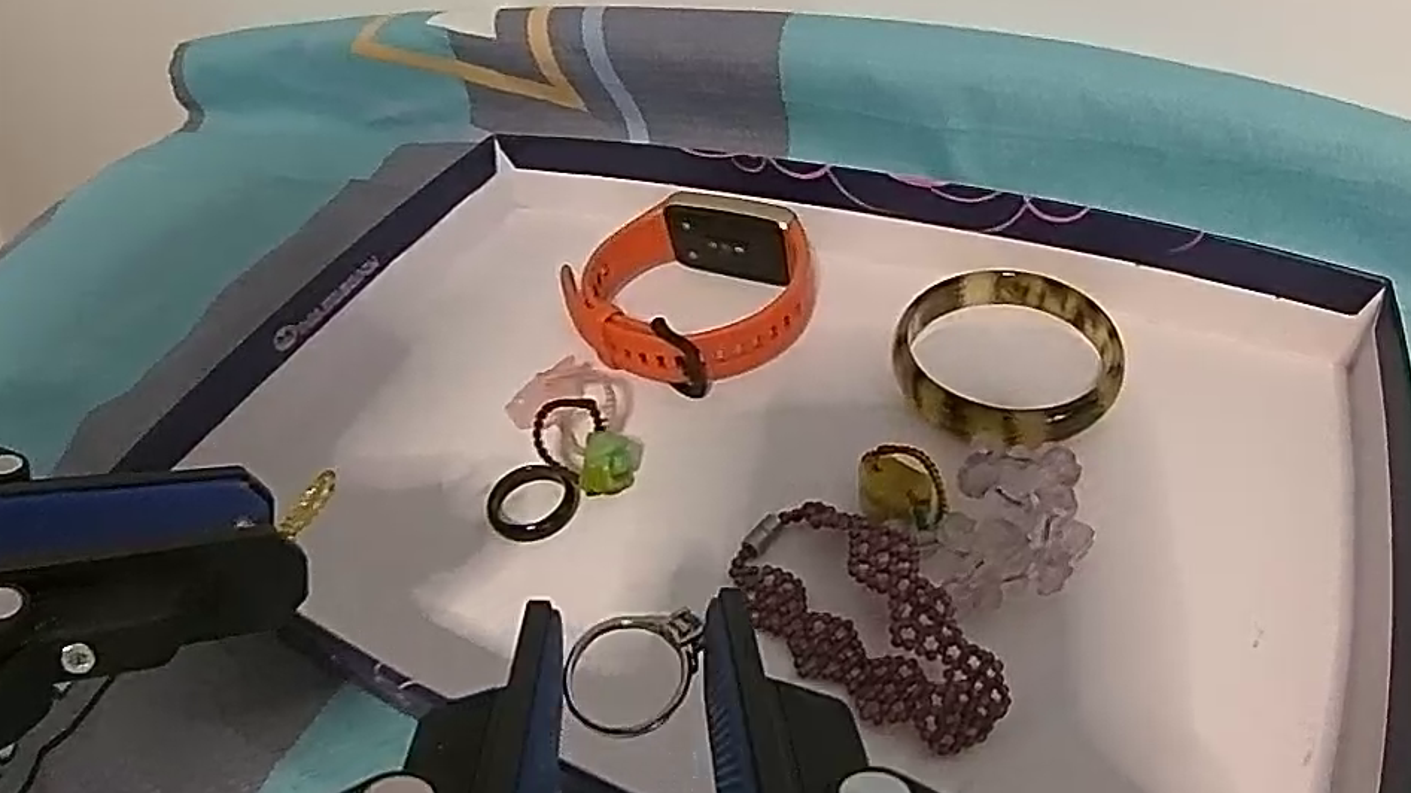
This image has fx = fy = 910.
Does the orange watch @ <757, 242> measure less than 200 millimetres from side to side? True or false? true
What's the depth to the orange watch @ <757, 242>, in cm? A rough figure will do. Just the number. 26
